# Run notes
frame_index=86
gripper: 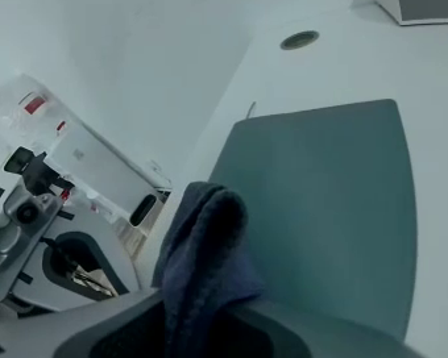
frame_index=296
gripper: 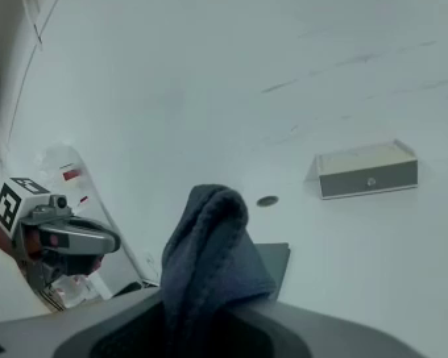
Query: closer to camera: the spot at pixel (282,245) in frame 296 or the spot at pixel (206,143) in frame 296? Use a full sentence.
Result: Comparing the spot at pixel (282,245) in frame 296 with the spot at pixel (206,143) in frame 296, the nearer to the camera is the spot at pixel (282,245) in frame 296.
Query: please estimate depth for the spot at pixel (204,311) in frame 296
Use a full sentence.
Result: The range from the camera to the spot at pixel (204,311) in frame 296 is 8.3 cm.
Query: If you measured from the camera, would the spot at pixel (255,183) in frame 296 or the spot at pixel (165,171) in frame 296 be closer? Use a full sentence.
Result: Measured from the camera, the closer of the spot at pixel (255,183) in frame 296 and the spot at pixel (165,171) in frame 296 is the spot at pixel (255,183) in frame 296.
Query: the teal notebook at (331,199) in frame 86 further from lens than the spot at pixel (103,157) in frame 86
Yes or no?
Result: No.
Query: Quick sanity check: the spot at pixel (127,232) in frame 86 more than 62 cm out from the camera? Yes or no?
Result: Yes.
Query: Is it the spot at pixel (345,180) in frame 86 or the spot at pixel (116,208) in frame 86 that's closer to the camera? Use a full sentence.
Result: Of the spot at pixel (345,180) in frame 86 and the spot at pixel (116,208) in frame 86, nearest the camera position is the spot at pixel (345,180) in frame 86.
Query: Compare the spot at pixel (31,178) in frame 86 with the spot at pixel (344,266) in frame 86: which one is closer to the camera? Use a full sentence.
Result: Between the spot at pixel (31,178) in frame 86 and the spot at pixel (344,266) in frame 86, the one closer to the camera is the spot at pixel (344,266) in frame 86.
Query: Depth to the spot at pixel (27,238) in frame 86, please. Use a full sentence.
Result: The camera is separated from the spot at pixel (27,238) in frame 86 by 10.5 cm.
